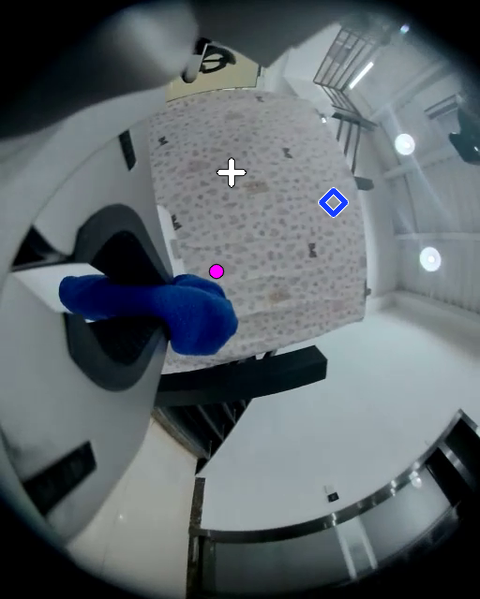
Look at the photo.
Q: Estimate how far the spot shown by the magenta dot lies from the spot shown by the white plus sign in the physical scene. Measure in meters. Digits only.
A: 0.540
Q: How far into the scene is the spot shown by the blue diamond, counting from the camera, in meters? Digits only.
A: 0.642
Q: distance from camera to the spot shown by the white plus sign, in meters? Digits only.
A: 0.589
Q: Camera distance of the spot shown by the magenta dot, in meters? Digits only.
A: 0.730
